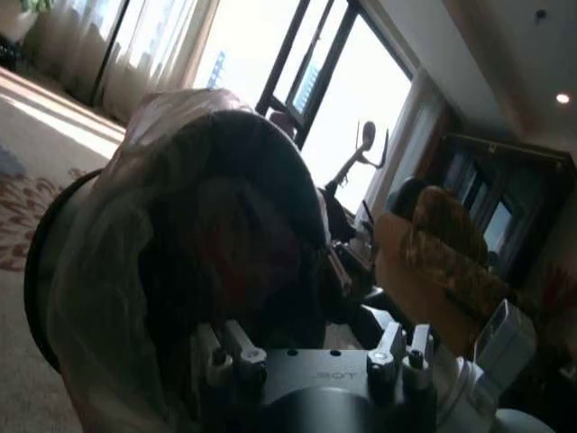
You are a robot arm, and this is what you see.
| closer: the spot at pixel x=373, y=81 or the spot at pixel x=488, y=59 | spot at pixel x=488, y=59 |
| the spot at pixel x=321, y=62 depth estimate (metres) | 3.8 |
| measured depth of the spot at pixel x=98, y=78 (metres) | 2.5 |
| less depth (the spot at pixel x=417, y=171 vs the spot at pixel x=166, y=68) | spot at pixel x=166, y=68 |
| the spot at pixel x=304, y=24 depth (metres) | 3.5 |
| measured distance the spot at pixel x=98, y=78 to the spot at pixel x=373, y=81 (metres) | 3.3 |
